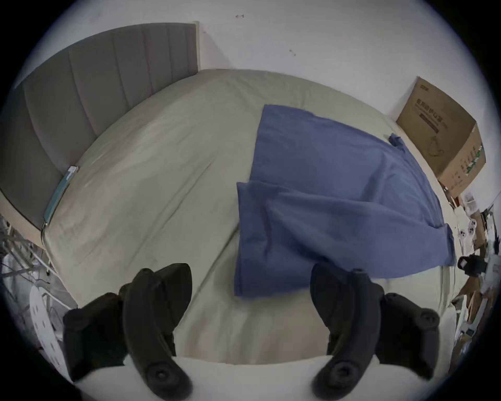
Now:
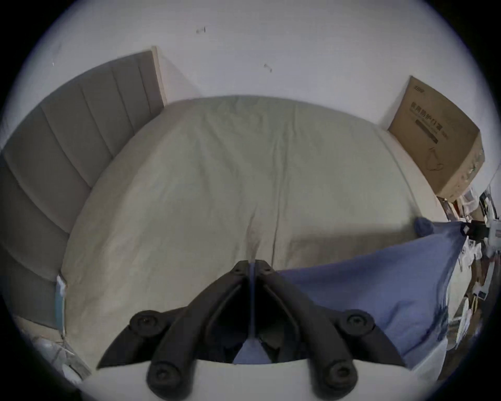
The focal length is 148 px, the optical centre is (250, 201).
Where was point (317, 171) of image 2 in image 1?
[329, 113]
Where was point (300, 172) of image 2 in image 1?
[315, 110]
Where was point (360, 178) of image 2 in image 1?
[363, 128]
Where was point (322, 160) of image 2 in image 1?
[333, 110]
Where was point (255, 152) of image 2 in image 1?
[281, 96]
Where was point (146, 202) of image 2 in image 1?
[192, 107]
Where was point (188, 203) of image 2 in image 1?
[231, 107]
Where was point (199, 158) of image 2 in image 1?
[237, 92]
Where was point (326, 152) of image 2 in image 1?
[336, 108]
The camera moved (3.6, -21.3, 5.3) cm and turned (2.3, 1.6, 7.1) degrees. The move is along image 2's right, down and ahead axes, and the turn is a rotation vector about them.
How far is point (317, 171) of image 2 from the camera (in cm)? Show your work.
In image 1: (329, 113)
Lens distortion: too large to triangulate
Estimated depth ≈ 33.5 cm
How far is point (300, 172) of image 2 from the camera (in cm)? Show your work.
In image 1: (315, 110)
Lens distortion: too large to triangulate
Estimated depth ≈ 32.8 cm
